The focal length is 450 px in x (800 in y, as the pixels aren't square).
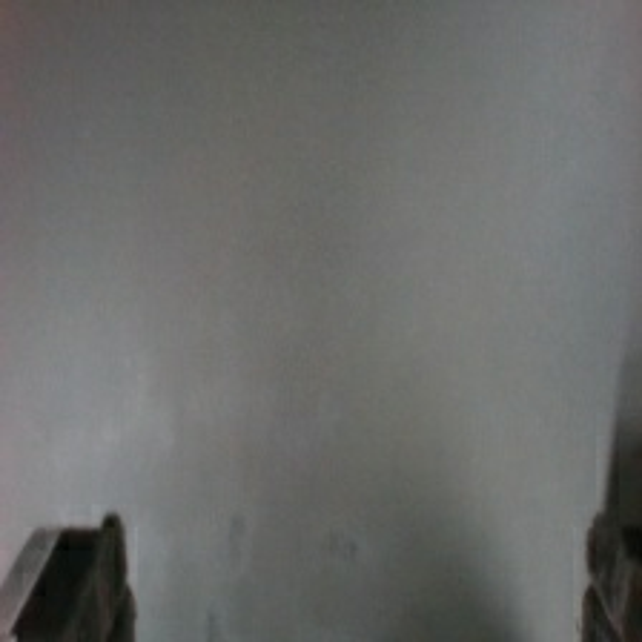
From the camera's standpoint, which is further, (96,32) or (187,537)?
(187,537)

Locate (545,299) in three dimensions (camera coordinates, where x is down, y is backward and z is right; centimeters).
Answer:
(-0.3, -17.0, 8.3)

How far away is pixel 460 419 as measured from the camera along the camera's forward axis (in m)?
0.18

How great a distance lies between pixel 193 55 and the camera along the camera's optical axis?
153mm

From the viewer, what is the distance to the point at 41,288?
0.539ft

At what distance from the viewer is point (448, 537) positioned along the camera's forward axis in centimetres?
18.5

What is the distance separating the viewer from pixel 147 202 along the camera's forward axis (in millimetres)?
160

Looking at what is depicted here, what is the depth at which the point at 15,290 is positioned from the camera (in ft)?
0.54

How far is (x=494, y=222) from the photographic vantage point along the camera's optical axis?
165 millimetres

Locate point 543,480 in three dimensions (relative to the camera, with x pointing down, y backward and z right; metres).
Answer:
(0.037, -0.182, 0.087)

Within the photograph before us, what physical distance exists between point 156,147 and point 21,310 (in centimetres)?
6.1

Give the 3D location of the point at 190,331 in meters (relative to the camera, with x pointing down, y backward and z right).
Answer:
(0.003, -0.168, -0.050)

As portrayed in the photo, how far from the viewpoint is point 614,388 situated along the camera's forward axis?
0.18 m

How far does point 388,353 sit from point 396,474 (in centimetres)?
2.9

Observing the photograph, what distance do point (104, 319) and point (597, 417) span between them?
19.0 centimetres

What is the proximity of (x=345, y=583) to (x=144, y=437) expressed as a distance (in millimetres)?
86

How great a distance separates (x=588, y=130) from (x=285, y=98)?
10.7 cm

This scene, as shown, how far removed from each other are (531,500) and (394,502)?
56 mm

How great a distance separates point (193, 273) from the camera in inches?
6.49
